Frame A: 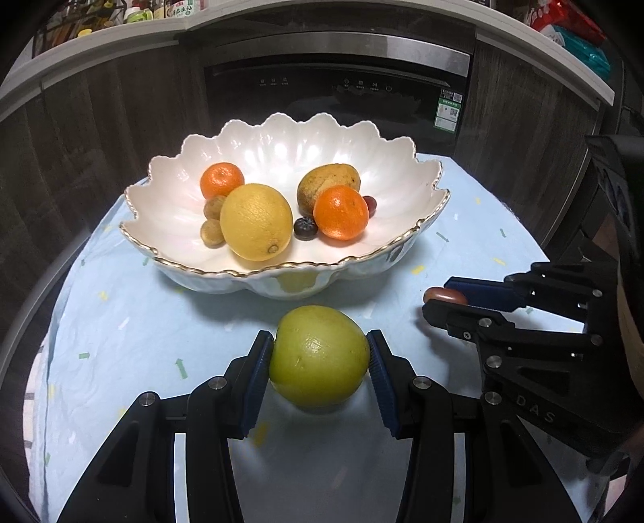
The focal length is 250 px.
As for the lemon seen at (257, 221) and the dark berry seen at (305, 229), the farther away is the dark berry.
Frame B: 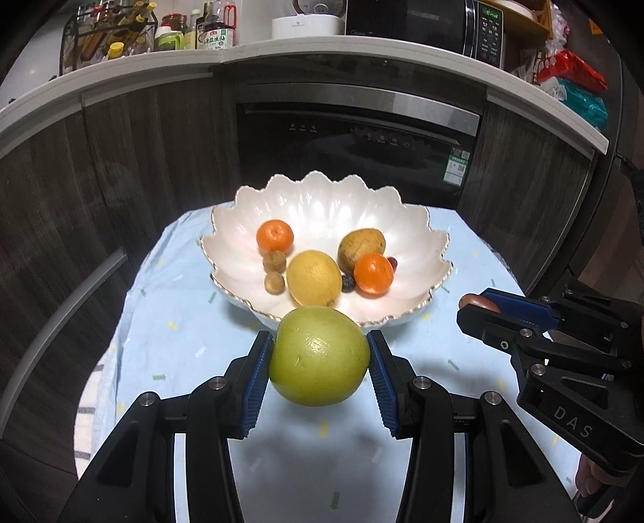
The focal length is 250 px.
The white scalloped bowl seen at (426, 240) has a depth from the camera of 29.4 cm.
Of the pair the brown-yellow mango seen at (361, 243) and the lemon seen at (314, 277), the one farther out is the brown-yellow mango.
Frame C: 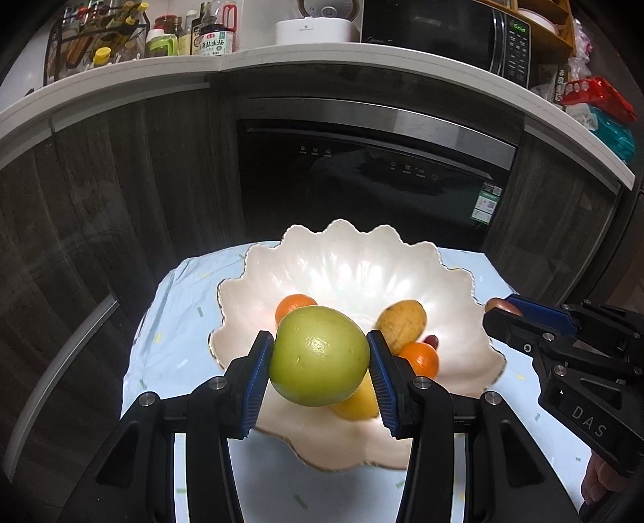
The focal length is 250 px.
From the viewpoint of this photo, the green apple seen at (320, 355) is 9.1 cm away.
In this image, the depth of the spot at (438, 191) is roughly 42.4 cm.
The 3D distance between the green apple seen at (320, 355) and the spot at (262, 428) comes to 9.3 cm.
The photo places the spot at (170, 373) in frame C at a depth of 20.8 cm.
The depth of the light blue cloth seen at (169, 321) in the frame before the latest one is 23.2 cm.
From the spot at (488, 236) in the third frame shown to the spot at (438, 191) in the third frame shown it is 15.0 cm.
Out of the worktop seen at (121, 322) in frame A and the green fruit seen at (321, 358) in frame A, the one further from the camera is the worktop.
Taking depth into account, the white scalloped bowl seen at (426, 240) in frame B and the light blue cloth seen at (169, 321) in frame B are 32.2 cm apart.
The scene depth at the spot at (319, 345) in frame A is 9.3 cm.
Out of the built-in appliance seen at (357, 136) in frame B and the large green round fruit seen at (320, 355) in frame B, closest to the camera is the large green round fruit.
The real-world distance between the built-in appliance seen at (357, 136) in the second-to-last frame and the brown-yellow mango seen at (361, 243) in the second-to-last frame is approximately 33.5 cm.
